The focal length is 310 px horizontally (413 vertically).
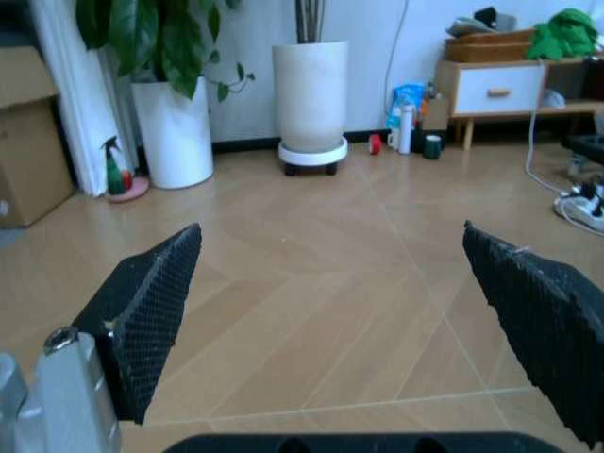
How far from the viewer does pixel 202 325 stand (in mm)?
871

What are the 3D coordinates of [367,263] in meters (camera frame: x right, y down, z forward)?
(0.234, 0.093, 1.060)

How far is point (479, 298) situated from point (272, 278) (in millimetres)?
639

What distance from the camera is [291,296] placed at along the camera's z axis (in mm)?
950

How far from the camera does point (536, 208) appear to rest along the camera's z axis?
51.01 inches

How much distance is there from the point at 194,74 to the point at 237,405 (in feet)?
3.959

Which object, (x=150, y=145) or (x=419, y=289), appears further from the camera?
(x=150, y=145)

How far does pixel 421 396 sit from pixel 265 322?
42.4cm

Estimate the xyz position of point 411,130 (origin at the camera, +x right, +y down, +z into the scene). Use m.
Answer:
(0.707, -0.462, 1.928)

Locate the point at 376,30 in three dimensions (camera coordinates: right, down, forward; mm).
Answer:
(490, -958, 1964)

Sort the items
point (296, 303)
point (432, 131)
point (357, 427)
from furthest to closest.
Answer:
1. point (432, 131)
2. point (296, 303)
3. point (357, 427)

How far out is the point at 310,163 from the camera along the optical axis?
164.2cm

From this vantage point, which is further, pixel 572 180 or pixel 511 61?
pixel 511 61

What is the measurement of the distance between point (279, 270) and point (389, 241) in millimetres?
432

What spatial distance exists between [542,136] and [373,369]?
2111mm

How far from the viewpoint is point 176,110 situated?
1553mm

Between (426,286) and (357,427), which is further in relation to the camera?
(426,286)

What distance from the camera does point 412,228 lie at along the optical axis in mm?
1225

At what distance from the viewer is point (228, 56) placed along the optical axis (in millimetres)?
1991

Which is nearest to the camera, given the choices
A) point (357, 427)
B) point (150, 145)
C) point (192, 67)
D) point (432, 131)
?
point (357, 427)

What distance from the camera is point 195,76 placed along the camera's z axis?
1.459m

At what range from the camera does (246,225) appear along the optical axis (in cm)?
132.6

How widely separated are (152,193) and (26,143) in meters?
0.551
